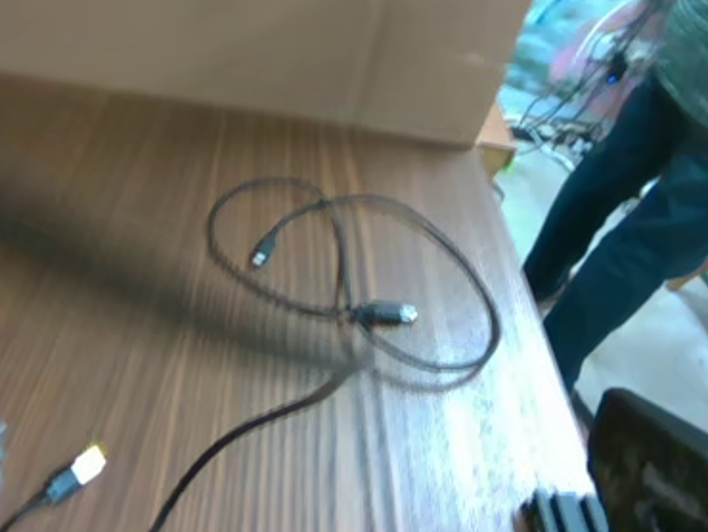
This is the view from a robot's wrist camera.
> Compute the depth of the small plug @ (379, 310) in camera coordinates.
Approx. 0.482 metres.
> Please report the left/right offset of the small plug @ (379, 310) from the gripper.
0.060 metres right.
